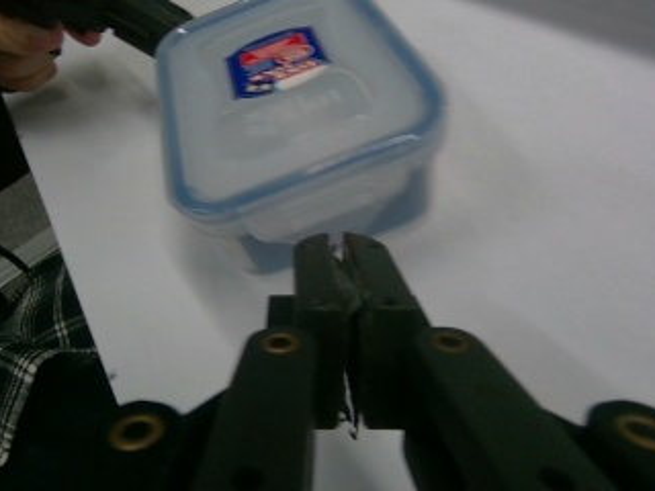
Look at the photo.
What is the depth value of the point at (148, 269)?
19.0 centimeters.
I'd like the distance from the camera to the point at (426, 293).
15.8 centimeters.
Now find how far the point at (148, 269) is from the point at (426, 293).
11.7 centimeters.
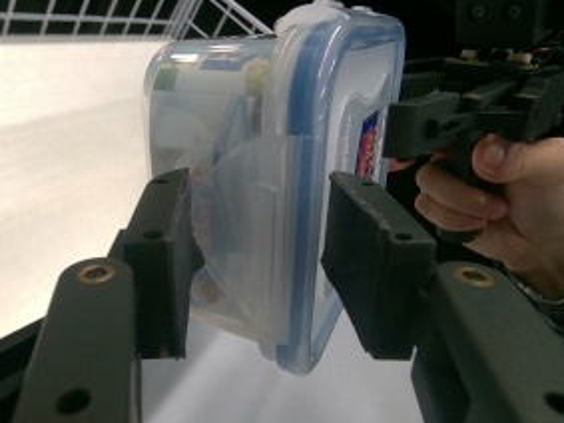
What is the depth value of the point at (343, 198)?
10.4 centimeters.
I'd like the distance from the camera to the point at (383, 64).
17.1 centimeters.
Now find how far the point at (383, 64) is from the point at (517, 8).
11.1 centimeters.
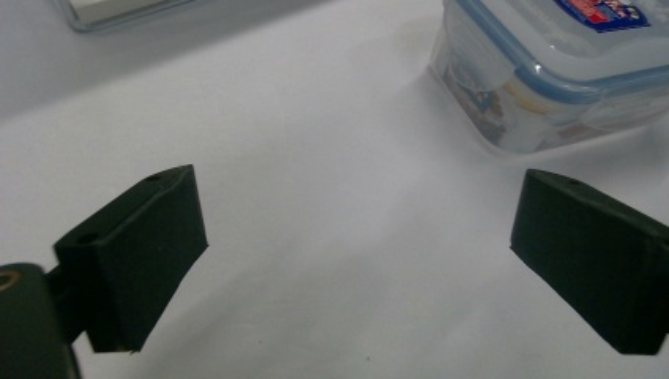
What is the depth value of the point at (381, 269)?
13.2 centimeters.
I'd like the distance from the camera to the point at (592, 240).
7.1 centimeters.
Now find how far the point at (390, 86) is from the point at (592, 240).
13.6 centimeters.
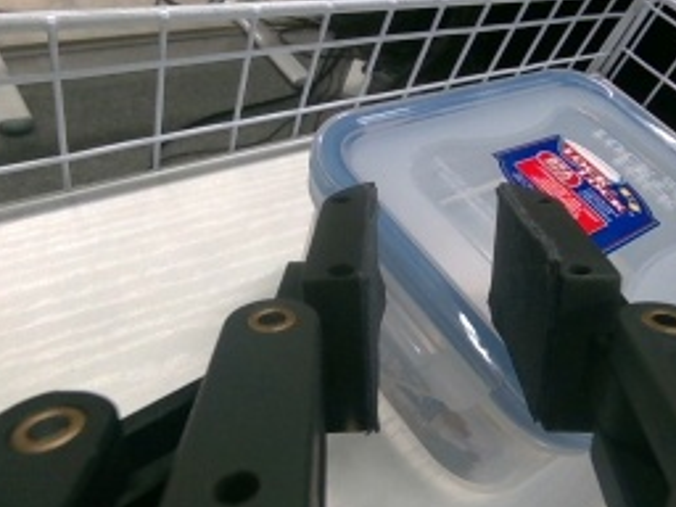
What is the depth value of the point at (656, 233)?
14.8 centimeters.
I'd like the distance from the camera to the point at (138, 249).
16.2 centimeters.
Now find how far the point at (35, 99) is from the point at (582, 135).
157.5 centimeters.
